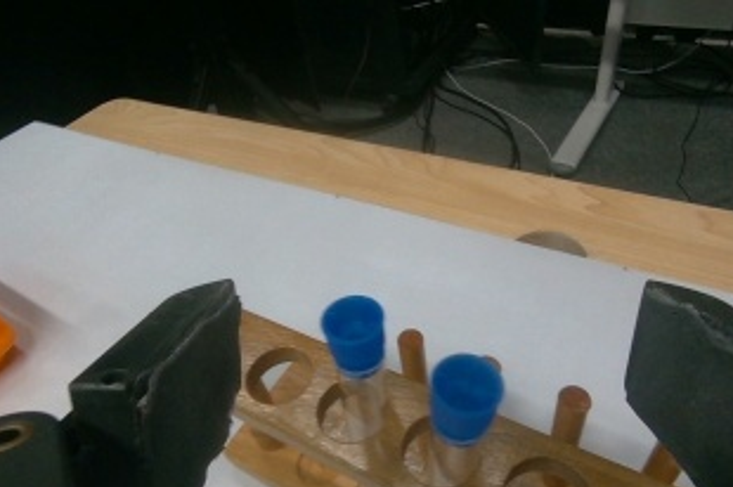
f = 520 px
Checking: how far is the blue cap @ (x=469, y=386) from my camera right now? About 11.5 cm.
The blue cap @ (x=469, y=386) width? About 1.5 cm.
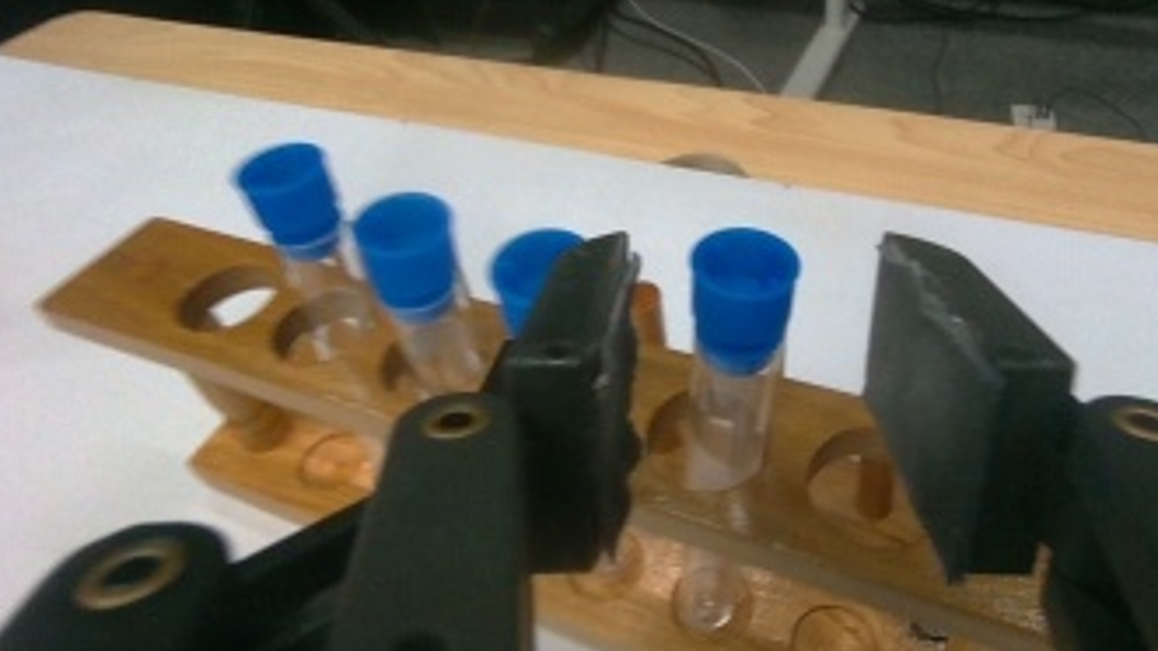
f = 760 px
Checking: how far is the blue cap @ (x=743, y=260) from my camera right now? About 11.7 cm.
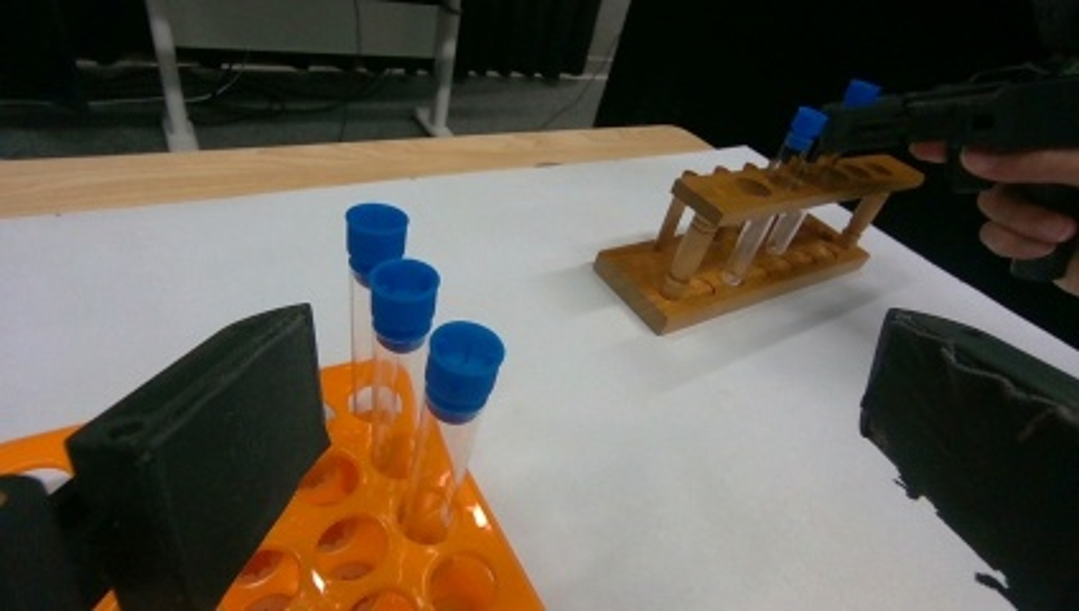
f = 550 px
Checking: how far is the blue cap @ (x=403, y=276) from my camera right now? About 13.5 cm.
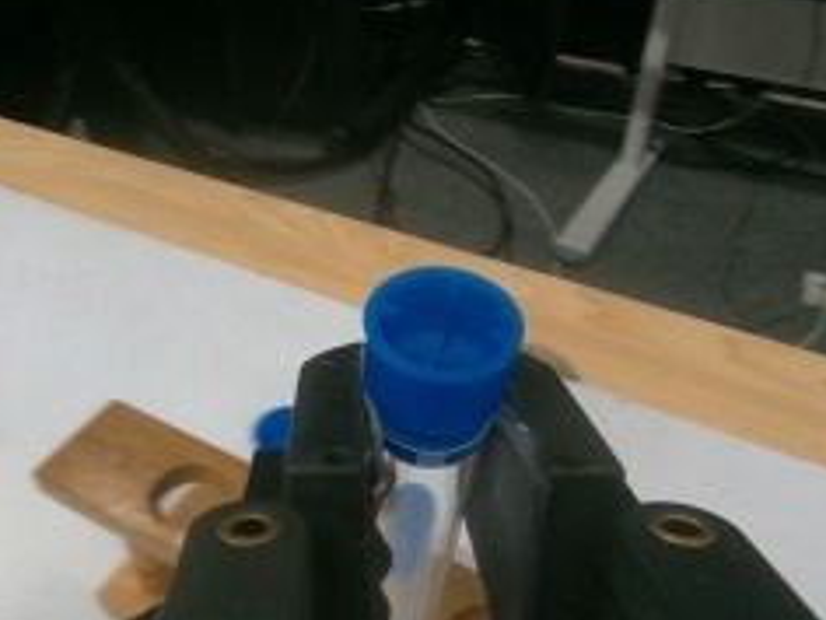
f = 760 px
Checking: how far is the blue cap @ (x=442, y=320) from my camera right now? About 7.2 cm.
